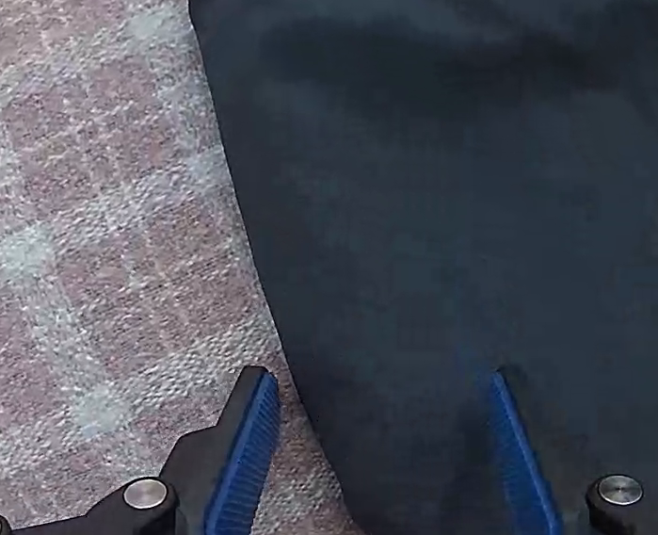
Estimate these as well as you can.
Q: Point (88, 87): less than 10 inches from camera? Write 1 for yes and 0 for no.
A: 1
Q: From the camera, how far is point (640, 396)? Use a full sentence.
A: Along the camera's viewing axis, point (640, 396) is 5.9 inches out.
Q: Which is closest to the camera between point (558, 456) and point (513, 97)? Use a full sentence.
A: Out of point (558, 456) and point (513, 97), closest to the camera is point (558, 456).
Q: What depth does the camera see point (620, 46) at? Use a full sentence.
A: Relative to the camera, point (620, 46) sits at a depth of 6.0 inches.
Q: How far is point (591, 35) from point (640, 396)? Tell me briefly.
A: Straight-line distance, point (591, 35) to point (640, 396): 4.3 inches.
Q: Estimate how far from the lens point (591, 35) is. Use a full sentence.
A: Point (591, 35) has a depth from the camera of 5.9 inches.
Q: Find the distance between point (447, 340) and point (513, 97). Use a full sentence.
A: The real-world distance between point (447, 340) and point (513, 97) is approximately 2.6 inches.
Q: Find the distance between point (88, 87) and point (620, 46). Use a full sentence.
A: In the real scene, point (88, 87) and point (620, 46) are separated by 6.0 inches, point to point.
